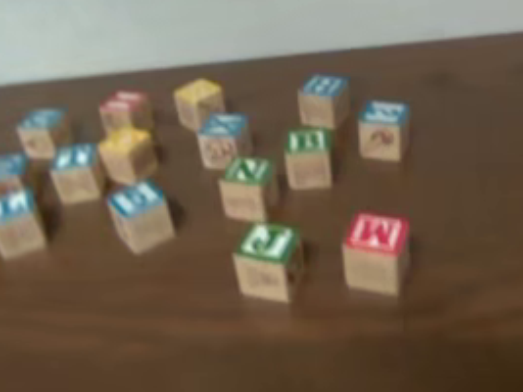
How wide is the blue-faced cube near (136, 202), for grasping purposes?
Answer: Probably around 3.4 centimetres.
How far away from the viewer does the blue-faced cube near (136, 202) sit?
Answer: Estimated at 40.0 centimetres.
